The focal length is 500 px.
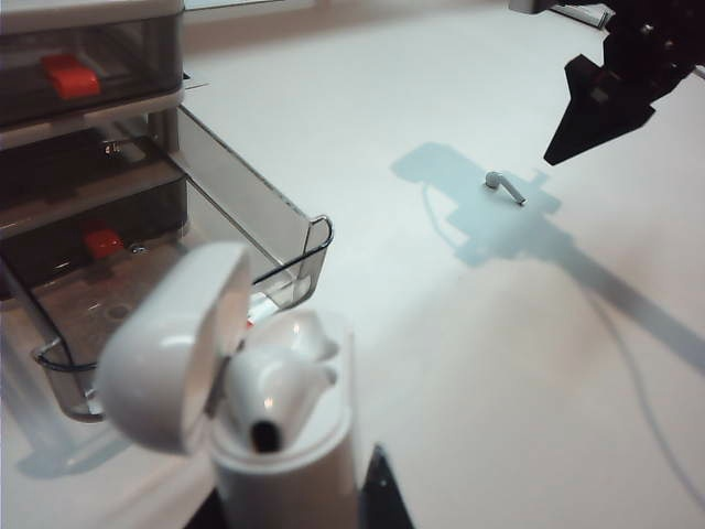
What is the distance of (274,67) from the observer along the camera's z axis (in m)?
0.546

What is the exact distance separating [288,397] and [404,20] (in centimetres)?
77.7

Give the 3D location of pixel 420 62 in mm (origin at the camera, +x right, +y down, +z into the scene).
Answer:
(75, -261, 645)

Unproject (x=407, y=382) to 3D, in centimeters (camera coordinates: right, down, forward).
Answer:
(2.7, 7.1, 30.1)

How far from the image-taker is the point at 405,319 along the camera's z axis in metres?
0.336

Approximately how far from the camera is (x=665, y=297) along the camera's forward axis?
1.357 feet

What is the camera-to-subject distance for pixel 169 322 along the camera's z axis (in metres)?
0.065

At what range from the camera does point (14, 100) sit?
0.710ft

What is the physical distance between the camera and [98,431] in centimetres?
24.3

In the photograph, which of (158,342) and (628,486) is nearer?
(158,342)

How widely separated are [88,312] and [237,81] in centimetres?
31.0

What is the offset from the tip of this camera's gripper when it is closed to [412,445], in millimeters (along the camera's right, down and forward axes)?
(37, 60, 178)

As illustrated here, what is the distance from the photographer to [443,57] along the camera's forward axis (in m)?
0.671

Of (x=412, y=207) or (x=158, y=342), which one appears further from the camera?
(x=412, y=207)

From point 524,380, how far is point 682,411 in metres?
0.110

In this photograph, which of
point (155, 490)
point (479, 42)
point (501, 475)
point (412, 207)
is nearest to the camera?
point (155, 490)

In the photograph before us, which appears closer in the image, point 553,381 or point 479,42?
point 553,381

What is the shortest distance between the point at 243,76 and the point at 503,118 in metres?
0.296

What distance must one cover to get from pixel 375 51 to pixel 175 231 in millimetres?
417

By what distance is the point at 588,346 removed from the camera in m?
0.355

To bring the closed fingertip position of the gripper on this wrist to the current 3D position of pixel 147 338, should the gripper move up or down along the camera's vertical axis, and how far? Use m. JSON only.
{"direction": "up", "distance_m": 0.029}

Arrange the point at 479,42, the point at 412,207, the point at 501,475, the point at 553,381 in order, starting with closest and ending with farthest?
the point at 501,475 → the point at 553,381 → the point at 412,207 → the point at 479,42

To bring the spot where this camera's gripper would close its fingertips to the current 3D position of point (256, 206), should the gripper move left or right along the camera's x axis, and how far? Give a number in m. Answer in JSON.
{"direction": "left", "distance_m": 0.047}

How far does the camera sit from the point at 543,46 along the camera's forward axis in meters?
0.796

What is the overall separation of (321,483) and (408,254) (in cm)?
32.1

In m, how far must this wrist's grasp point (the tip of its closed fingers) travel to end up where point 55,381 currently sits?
0.122

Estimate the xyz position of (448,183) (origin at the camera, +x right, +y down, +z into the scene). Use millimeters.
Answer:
(80, -76, 463)
